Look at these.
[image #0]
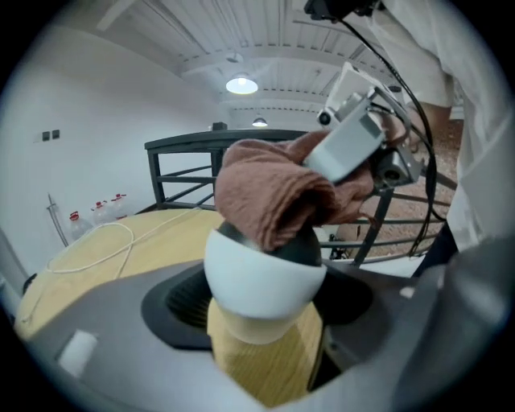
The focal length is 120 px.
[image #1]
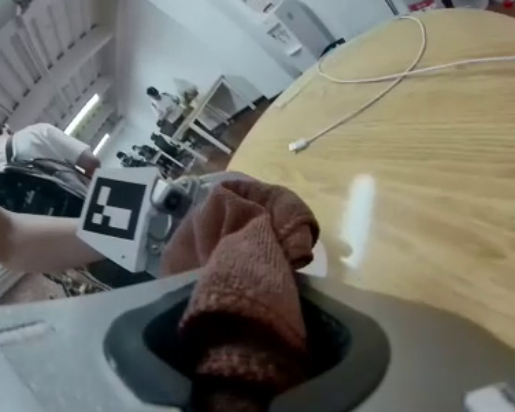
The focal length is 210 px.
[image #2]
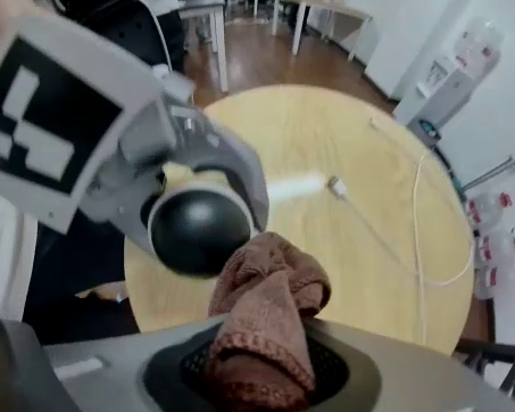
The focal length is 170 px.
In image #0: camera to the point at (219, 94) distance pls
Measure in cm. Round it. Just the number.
257
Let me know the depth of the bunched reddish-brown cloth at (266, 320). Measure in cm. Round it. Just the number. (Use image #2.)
7
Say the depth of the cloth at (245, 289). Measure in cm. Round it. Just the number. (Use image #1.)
8
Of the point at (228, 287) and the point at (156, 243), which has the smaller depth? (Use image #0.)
point at (228, 287)
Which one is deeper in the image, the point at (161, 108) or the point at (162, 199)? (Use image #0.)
point at (161, 108)
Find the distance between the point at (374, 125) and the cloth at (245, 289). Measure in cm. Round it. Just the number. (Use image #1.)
24
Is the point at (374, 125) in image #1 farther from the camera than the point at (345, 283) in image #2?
yes
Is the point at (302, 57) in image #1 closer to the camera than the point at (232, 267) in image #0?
no
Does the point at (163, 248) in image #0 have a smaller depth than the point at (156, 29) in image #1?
yes
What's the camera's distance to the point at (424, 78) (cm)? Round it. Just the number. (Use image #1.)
18
